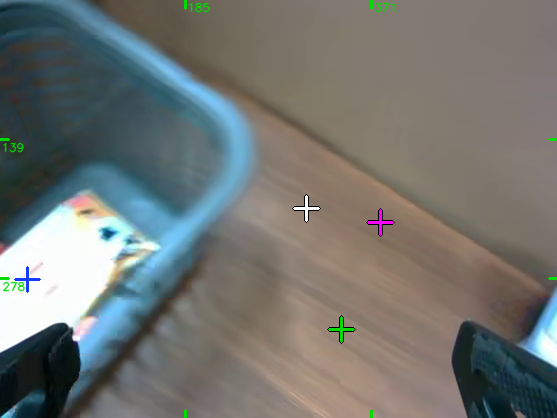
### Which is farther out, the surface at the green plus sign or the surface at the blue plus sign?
the surface at the green plus sign

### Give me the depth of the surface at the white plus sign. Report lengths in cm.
63.2 cm

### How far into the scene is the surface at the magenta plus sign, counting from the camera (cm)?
64.5 cm

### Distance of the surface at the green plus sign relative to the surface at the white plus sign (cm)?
19.8 cm

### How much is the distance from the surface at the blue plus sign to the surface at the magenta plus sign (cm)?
52.4 cm

